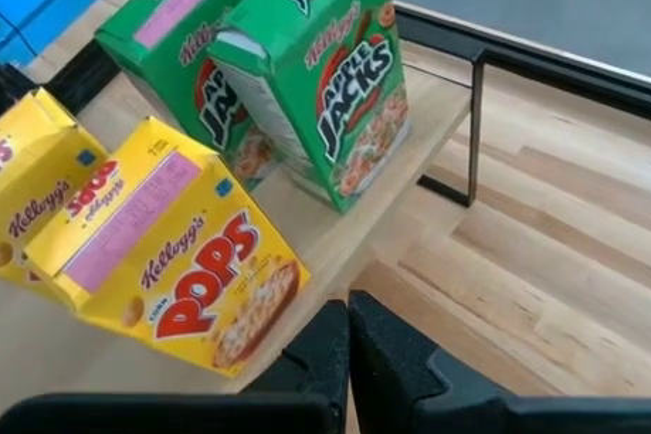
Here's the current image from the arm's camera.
estimated width of the glossy yellow box located at [169, 263] = 7.1 cm
